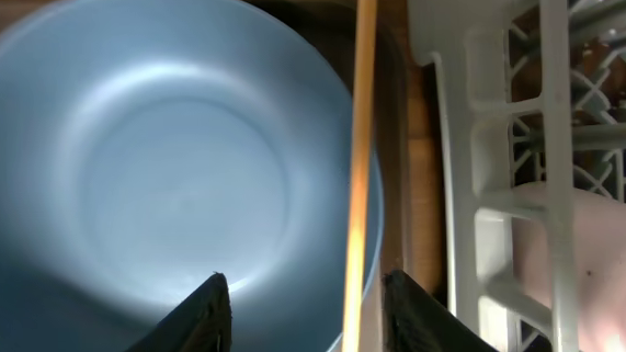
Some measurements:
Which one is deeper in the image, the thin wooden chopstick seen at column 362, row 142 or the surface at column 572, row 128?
surface at column 572, row 128

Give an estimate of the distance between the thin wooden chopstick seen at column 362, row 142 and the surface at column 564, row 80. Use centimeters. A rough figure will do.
7

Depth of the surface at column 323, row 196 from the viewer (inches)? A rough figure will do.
7

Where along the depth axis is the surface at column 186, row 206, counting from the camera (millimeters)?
198

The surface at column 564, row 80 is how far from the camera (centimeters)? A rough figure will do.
11

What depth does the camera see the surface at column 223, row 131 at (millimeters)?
194

